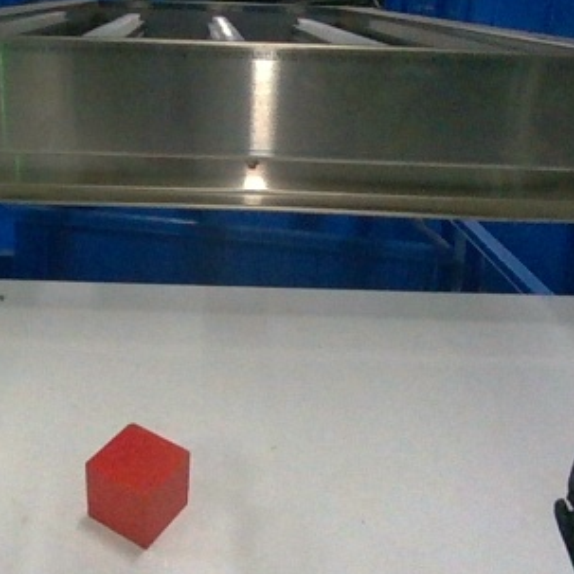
(1) Determine whether the block @ (137, 484) is wider than 100mm. Write 1 for yes and 0 for no.
Solution: 0
(2) How far is the block @ (137, 484) from me, looking through this camera? (Unit: mm)
Solution: ~334mm
